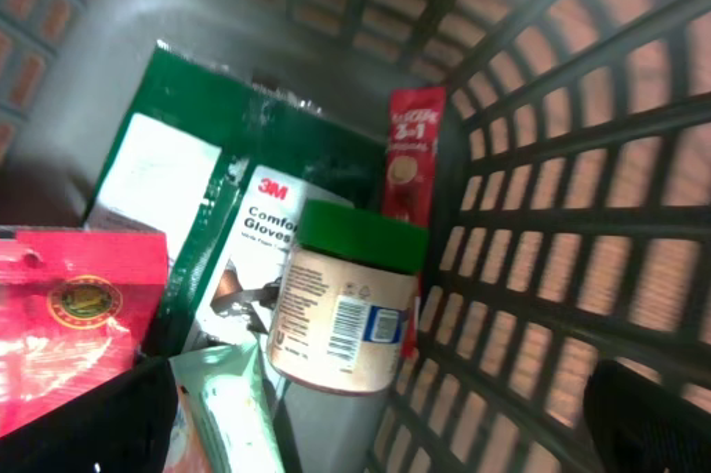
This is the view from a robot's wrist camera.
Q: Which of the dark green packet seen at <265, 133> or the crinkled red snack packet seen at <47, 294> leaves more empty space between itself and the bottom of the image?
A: The dark green packet
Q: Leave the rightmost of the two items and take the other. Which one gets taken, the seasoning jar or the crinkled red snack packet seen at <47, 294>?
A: The crinkled red snack packet
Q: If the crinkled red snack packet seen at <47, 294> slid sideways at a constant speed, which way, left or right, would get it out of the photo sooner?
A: Left
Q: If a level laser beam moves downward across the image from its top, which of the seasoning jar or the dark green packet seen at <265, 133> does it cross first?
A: The dark green packet
